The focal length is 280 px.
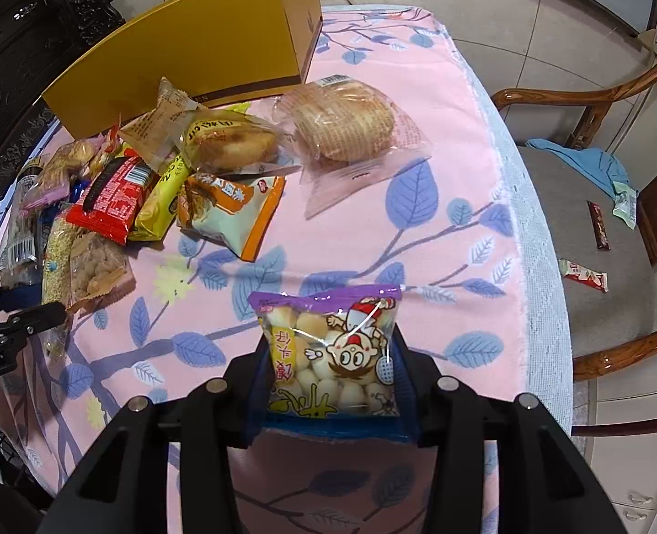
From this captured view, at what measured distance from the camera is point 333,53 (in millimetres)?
248

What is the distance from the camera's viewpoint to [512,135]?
2.006 ft

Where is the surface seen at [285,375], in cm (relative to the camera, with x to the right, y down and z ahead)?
(-1.6, 4.1, 10.0)

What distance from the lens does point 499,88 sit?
1.609 ft

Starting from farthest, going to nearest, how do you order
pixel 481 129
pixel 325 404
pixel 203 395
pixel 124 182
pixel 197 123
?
pixel 481 129
pixel 124 182
pixel 197 123
pixel 325 404
pixel 203 395

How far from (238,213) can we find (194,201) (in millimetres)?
29

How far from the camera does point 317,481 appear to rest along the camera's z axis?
10.2 centimetres

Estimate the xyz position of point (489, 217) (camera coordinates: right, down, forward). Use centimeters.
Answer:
(9.6, -2.9, 14.5)

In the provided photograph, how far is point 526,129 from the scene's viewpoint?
1.900ft

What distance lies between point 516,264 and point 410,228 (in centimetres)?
6.5

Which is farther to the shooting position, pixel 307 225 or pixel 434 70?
pixel 434 70

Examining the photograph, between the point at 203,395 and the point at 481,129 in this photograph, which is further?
the point at 481,129

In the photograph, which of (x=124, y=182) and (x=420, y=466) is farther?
(x=124, y=182)

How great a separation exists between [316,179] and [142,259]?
0.427ft

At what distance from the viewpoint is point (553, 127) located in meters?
0.538

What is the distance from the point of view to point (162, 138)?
0.164 metres

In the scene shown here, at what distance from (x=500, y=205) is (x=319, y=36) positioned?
324 millimetres

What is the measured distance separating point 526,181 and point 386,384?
166 mm

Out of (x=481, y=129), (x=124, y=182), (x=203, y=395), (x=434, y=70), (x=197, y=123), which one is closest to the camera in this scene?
(x=203, y=395)

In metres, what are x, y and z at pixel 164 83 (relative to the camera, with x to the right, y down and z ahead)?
(-0.138, -0.151, 0.167)

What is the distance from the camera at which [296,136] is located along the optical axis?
0.177m

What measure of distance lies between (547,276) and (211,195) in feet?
0.652

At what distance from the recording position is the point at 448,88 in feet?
0.658
